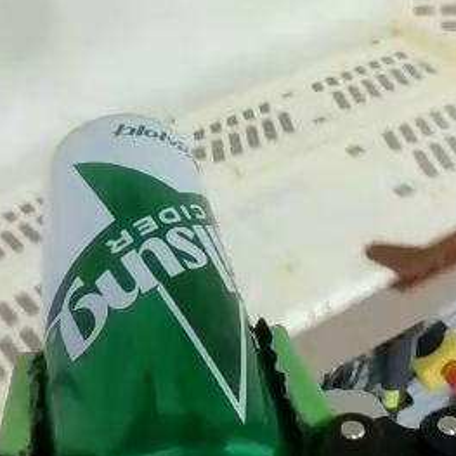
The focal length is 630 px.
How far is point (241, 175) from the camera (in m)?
0.337
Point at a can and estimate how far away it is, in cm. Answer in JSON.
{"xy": [169, 444], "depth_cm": 10.6}
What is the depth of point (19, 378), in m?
0.139
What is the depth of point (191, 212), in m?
0.162
